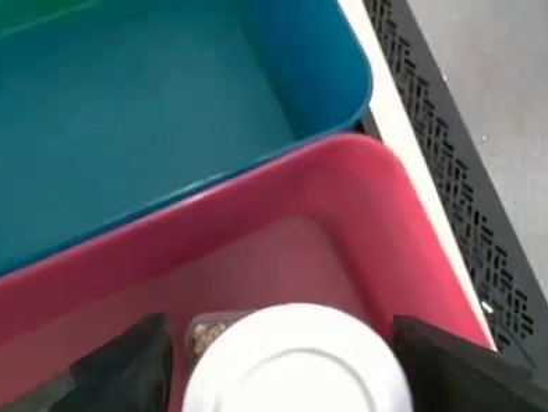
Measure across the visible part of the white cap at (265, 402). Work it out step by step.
True size ≈ 4.2 cm
Edge pixels: (183, 402), (410, 402)
Size in the image = 410 − 183 = 227 px
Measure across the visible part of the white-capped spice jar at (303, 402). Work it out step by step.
True size ≈ 4.3 cm
Edge pixels: (183, 402), (412, 402)
Size in the image = 412 − 183 = 229 px
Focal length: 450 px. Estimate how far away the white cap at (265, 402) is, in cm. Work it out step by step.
Depth = focal length × true size / size in the image = 450 × 4.2 / 227 = 8.3 cm
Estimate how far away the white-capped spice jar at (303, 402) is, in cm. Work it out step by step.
Depth = focal length × true size / size in the image = 450 × 4.3 / 229 = 8.4 cm
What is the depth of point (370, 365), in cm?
8.4
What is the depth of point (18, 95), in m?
0.196
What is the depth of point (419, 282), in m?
0.149
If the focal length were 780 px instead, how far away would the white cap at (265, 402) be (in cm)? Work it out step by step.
Depth = focal length × true size / size in the image = 780 × 4.2 / 227 = 14.4 cm
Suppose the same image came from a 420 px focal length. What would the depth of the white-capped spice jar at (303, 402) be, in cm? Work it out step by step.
Depth = focal length × true size / size in the image = 420 × 4.3 / 229 = 7.9 cm
